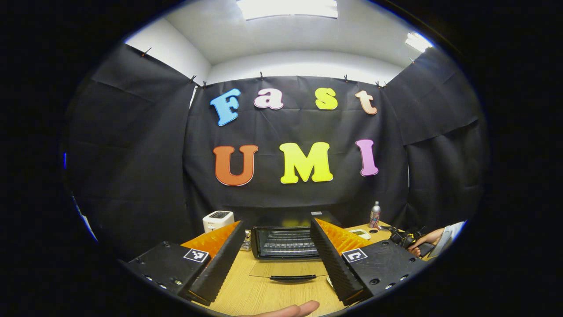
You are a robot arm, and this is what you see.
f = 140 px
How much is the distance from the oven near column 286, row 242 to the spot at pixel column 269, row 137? ~71.5 centimeters
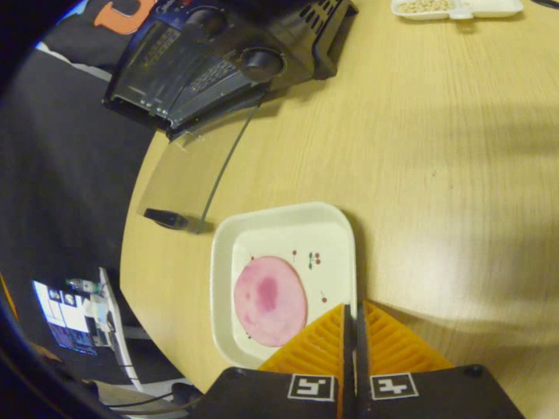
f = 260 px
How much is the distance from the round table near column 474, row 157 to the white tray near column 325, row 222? ~11.4 centimeters
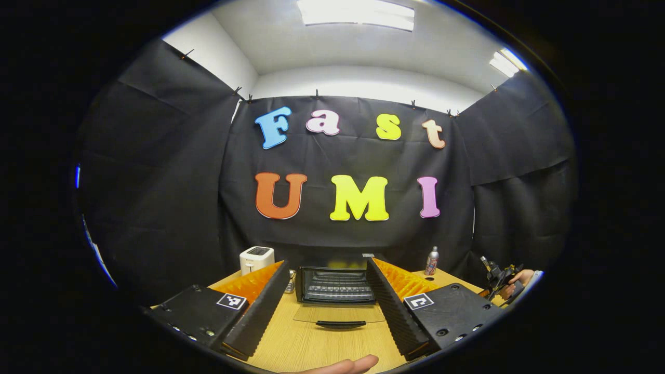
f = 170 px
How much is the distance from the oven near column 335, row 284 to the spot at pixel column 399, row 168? ~81.7 centimeters
